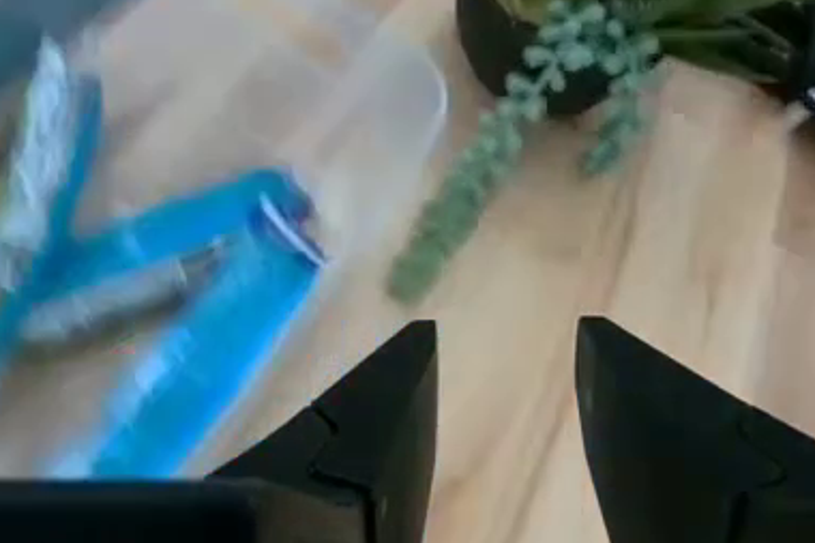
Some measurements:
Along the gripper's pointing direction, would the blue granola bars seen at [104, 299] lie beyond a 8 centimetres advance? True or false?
true

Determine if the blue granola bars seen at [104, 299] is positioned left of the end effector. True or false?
true

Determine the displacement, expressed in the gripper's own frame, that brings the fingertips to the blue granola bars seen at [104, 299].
11.9 centimetres left, 3.9 centimetres down and 10.1 centimetres forward

